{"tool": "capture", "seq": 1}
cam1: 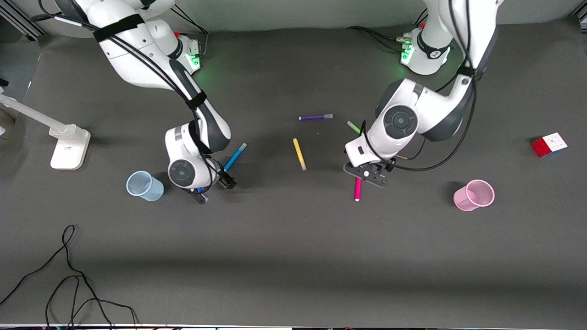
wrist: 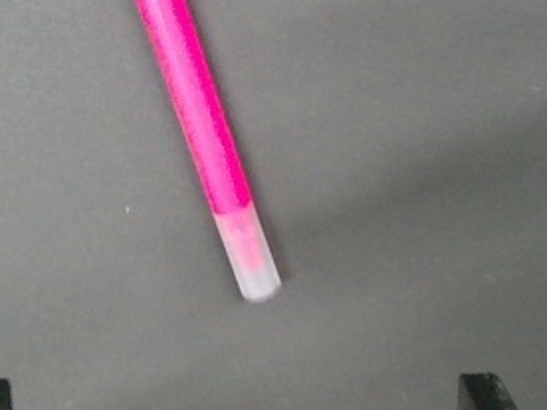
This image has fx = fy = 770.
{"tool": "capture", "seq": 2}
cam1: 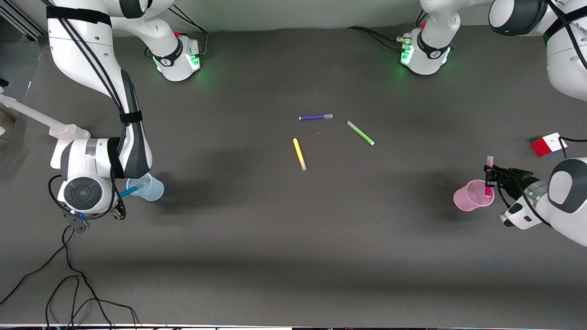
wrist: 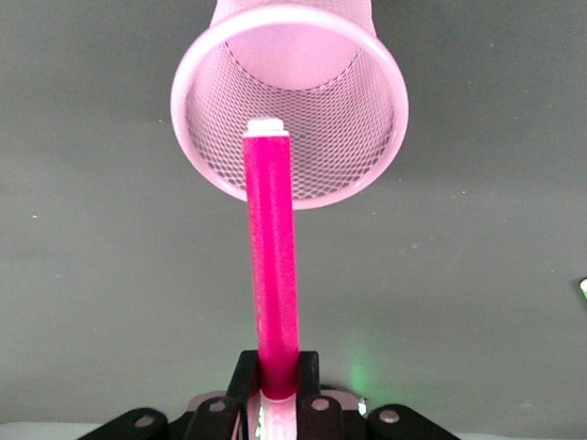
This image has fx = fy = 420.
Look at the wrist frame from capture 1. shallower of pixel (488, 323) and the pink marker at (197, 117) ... The pink marker at (197, 117).
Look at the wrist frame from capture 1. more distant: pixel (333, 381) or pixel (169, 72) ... Pixel (333, 381).
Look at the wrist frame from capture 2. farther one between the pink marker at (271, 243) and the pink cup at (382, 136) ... The pink cup.
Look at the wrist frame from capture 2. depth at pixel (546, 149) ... 29 centimetres.
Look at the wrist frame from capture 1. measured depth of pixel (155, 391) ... 32 centimetres.
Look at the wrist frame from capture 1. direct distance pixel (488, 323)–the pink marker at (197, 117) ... 15 centimetres.
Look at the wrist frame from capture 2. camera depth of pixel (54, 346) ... 54 centimetres.
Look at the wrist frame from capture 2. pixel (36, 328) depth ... 50 centimetres.
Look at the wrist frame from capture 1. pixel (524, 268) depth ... 31 centimetres.
